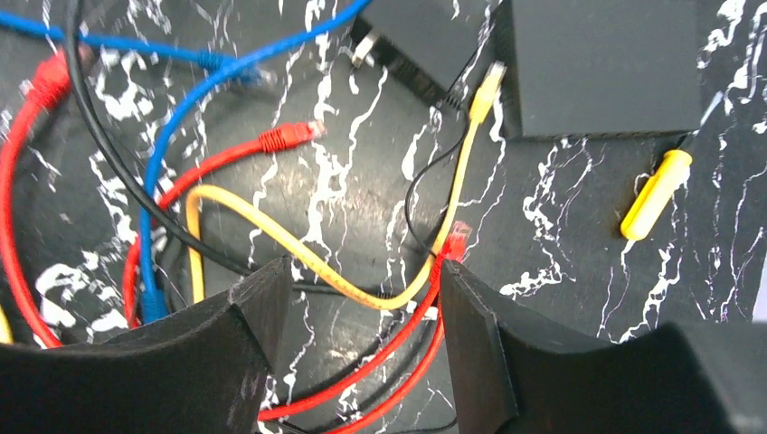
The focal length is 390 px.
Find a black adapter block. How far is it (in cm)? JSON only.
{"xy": [598, 54], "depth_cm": 28.1}
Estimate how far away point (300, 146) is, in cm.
25.7
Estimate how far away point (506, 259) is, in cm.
29.2
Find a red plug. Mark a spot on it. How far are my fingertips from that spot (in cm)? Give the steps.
Where the fingertips would meet: pixel (363, 267), depth ≈ 14.9 cm
Red plug: pixel (291, 135), depth ≈ 24.5 cm
Ahead = object depth − fingertip depth = 24.5 − 14.9 = 9.6 cm
Right of the fingertips ≈ -5.0 cm
Down from the fingertips ≈ -7.1 cm
Total distance = √(ahead² + right² + down²) = √(9.6² + (-5.0)² + (-7.1)²) = 12.9 cm
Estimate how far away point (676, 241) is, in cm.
33.0
